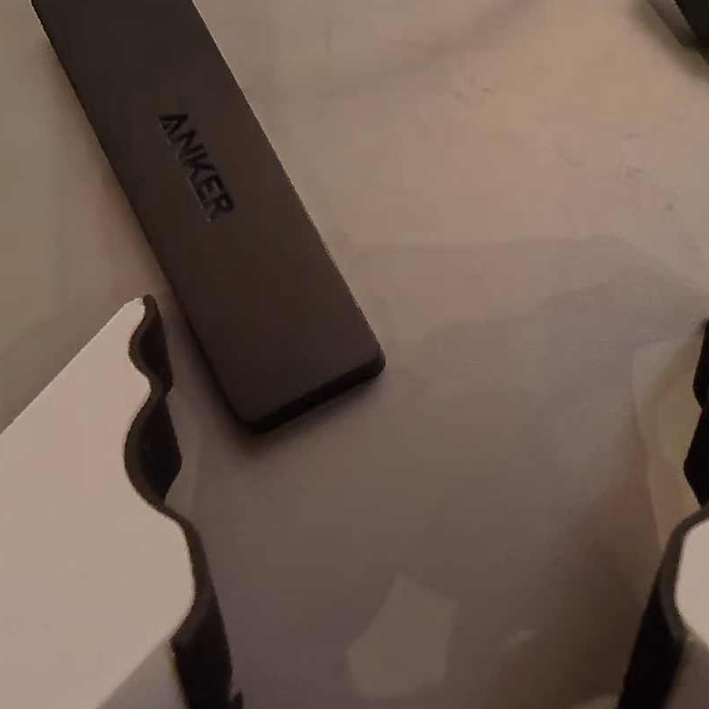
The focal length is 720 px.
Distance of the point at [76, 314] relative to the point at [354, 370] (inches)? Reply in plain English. A string stretched from the point at [354, 370] to the point at [76, 314] would measure 2.4in.
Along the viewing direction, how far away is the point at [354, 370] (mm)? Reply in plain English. Measured from the camera, the point at [354, 370] is 138mm away.
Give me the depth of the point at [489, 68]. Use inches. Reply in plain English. Looking through the camera, the point at [489, 68] is about 6.3in away.
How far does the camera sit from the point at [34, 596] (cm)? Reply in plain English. Seen from the camera, the point at [34, 596] lies at a depth of 7.6cm.
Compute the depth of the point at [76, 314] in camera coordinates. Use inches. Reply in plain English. The depth of the point at [76, 314] is 6.2in.
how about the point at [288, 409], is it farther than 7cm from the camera Yes.
